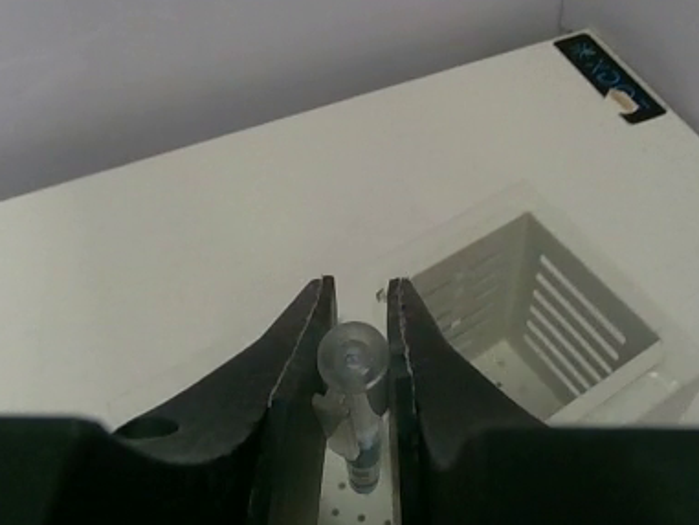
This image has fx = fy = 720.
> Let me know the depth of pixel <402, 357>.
Approximately 10.2 centimetres.
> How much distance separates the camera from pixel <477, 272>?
Approximately 30.7 centimetres.
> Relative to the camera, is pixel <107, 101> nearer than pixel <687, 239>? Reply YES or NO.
NO.
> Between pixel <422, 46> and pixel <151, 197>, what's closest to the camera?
Pixel <151, 197>.
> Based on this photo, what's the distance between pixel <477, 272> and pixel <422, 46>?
Approximately 32.5 centimetres.
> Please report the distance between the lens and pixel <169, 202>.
Approximately 49.4 centimetres.
